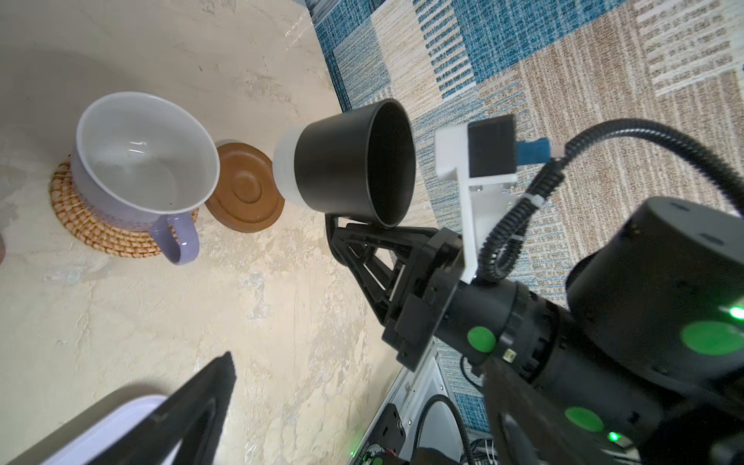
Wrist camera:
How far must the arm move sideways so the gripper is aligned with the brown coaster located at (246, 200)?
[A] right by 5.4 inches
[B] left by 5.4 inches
[B]

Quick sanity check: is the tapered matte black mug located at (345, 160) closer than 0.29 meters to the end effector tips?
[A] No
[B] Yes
[B]

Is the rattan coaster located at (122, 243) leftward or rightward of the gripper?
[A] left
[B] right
[A]

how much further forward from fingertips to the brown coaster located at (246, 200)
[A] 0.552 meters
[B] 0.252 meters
[B]

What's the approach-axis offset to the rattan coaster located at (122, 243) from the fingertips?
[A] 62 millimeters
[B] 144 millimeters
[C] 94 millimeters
[B]

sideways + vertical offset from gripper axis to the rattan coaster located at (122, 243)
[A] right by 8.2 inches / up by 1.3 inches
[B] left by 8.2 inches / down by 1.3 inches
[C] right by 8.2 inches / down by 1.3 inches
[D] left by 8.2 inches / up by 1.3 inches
[B]

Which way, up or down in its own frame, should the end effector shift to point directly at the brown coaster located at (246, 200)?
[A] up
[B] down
[B]

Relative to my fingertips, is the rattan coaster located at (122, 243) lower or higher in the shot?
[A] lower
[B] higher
[B]

